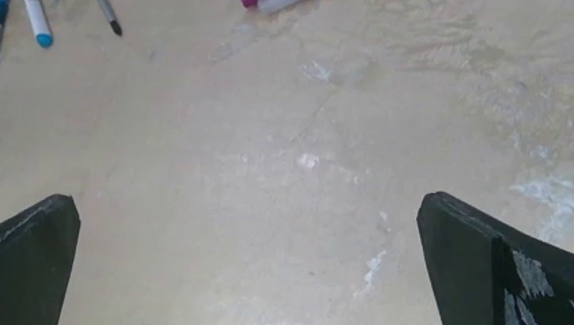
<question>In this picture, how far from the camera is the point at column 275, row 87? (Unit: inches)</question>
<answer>15.7 in</answer>
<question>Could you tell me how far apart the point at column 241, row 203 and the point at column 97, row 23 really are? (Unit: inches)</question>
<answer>8.7 in</answer>
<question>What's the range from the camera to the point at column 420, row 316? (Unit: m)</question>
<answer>0.318 m</answer>
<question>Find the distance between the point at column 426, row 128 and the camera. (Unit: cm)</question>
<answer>35.1 cm</answer>
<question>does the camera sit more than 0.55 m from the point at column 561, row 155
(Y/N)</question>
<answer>N</answer>
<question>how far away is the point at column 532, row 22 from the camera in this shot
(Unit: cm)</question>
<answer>34.9 cm</answer>
